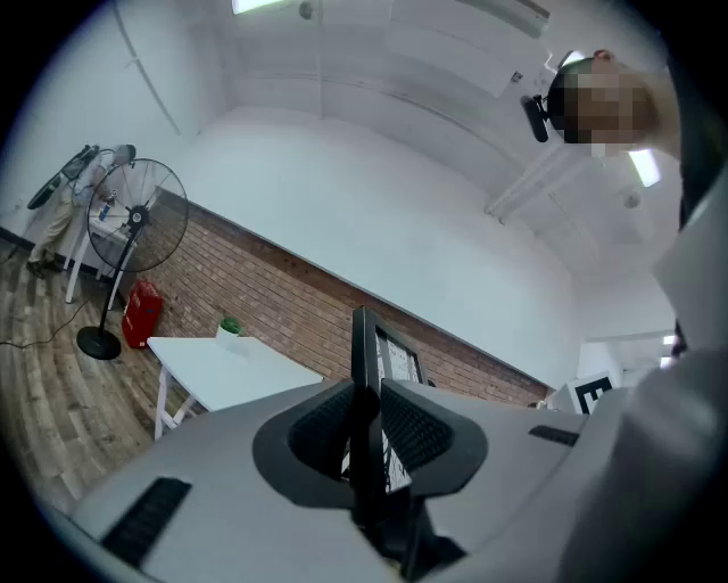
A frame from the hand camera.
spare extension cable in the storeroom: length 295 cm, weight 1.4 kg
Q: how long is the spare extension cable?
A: 295 cm
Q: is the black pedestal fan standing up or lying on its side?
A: The pedestal fan is standing upright on the floor.
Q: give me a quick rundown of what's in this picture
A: A tilted fisheye view of a white-walled room with a low brick section and wood floor, showing a black gripper up close, a white table with a potted plant, a pedestal fan, a red box-like item, a person bending over at the far left and another person with a blurred face at the upper right.
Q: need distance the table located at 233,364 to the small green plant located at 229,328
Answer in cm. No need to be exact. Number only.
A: 18
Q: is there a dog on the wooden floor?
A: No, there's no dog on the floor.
